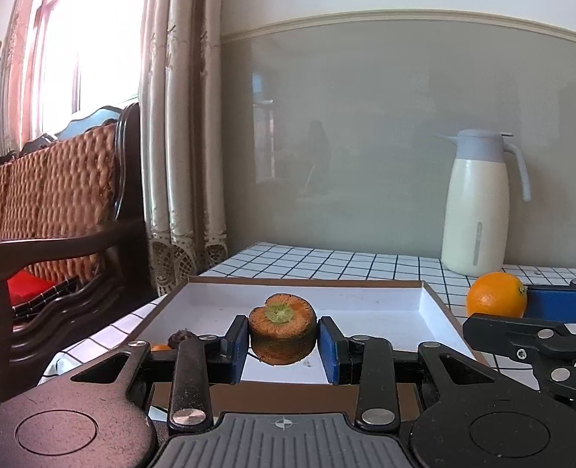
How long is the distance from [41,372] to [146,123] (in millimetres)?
631

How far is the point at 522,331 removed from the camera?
0.10 meters

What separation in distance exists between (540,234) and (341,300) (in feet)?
1.72

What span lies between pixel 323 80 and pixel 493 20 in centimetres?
45.3

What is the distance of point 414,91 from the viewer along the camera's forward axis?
2.024ft

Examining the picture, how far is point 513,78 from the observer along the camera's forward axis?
0.52 meters

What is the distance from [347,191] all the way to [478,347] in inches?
24.05

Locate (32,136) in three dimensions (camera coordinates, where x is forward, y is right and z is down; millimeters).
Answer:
(1377, -1488, -588)

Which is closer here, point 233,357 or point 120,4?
point 233,357

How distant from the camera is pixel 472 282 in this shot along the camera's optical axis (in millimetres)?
514

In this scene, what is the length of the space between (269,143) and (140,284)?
0.50m

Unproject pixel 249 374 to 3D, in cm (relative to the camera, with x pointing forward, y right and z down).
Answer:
(29.6, -3.8, 13.8)

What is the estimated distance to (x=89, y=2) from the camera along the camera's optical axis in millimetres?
1043

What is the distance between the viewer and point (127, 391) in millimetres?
65

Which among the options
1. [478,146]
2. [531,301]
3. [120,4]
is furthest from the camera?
[120,4]

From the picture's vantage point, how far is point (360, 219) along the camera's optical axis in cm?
71.7

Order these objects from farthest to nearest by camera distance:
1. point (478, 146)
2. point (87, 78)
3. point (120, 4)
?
point (87, 78)
point (120, 4)
point (478, 146)

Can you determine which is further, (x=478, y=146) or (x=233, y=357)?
(x=478, y=146)

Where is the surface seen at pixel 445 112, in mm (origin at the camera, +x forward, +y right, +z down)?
(601, 339, -265)

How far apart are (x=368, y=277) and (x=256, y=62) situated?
0.58 m

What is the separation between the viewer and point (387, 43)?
0.61 m

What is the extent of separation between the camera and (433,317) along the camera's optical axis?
0.36 metres

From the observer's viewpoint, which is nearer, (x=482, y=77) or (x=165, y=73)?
(x=482, y=77)
